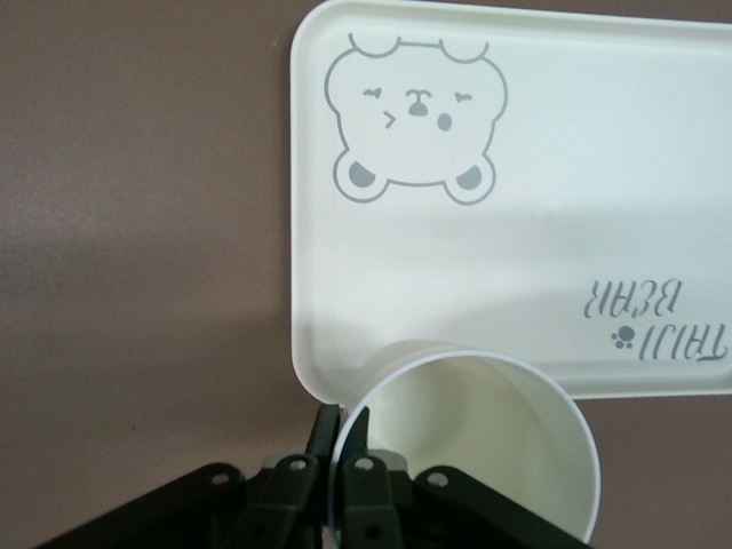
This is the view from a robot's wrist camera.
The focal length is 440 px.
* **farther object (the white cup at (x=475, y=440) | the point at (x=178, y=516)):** the white cup at (x=475, y=440)
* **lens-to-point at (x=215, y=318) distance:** 9.9 in
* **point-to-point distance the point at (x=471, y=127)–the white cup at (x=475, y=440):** 6.6 in
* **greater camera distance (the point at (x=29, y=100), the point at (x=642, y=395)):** the point at (x=642, y=395)
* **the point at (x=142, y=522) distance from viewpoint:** 3.7 in
